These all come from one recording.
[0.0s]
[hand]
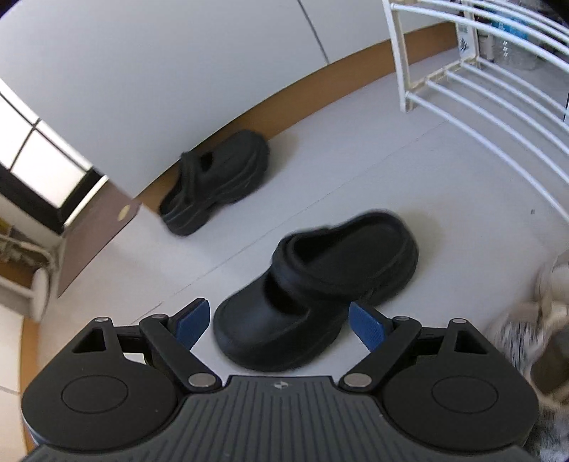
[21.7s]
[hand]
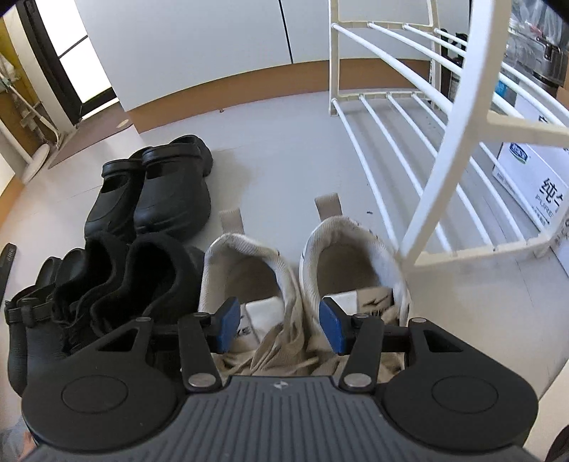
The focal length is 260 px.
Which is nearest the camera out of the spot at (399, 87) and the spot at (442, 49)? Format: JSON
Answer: {"value": "spot at (442, 49)"}
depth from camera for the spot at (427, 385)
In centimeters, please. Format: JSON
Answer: {"value_cm": 5.2}
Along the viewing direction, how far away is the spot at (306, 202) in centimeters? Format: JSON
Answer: {"value_cm": 40.6}
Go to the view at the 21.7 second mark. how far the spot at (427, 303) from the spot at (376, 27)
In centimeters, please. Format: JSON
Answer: {"value_cm": 46.8}
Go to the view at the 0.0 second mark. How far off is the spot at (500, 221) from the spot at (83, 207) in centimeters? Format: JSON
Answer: {"value_cm": 136.7}
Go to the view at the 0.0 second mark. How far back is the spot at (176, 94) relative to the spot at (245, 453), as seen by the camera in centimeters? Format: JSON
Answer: {"value_cm": 33.9}
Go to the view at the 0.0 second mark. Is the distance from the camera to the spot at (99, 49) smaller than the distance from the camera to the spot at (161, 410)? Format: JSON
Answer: {"value": false}
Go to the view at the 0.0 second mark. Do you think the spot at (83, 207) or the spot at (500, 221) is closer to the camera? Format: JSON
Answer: {"value": "spot at (500, 221)"}
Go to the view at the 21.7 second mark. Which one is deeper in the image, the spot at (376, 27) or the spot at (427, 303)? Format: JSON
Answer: {"value": "spot at (376, 27)"}
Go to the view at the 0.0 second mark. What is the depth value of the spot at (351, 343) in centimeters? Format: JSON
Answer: {"value_cm": 28.1}
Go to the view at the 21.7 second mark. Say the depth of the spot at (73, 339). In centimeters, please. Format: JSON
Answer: {"value_cm": 20.8}
